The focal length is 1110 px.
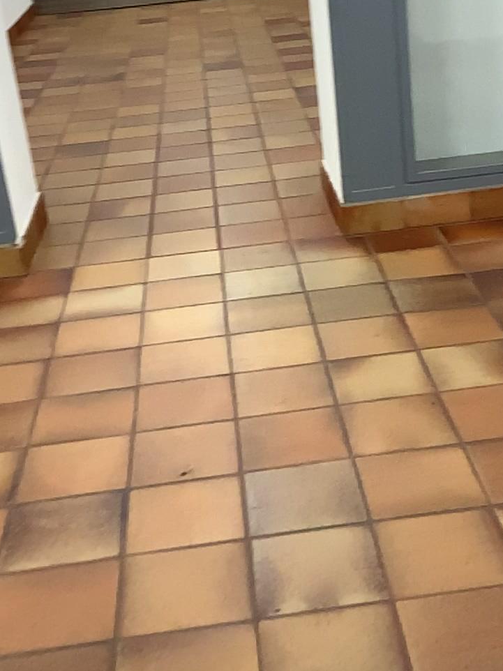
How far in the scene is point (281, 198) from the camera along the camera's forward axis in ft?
13.9

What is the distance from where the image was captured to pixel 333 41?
3.60m

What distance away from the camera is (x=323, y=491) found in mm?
2427

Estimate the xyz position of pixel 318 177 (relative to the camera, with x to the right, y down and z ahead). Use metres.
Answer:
(0.27, -0.63, 4.40)

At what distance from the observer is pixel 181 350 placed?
3.13 meters

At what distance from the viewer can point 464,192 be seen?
3960 mm

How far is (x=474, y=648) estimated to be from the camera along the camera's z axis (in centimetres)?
194

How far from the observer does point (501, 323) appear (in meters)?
3.04

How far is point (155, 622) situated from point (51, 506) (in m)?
0.49

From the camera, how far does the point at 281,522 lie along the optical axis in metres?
2.34

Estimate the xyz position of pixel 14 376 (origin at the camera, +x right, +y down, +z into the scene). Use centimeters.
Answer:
(-65, 11, 309)

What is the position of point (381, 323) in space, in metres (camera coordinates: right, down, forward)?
(0.37, -0.03, 3.13)

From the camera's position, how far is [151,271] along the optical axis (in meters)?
3.70
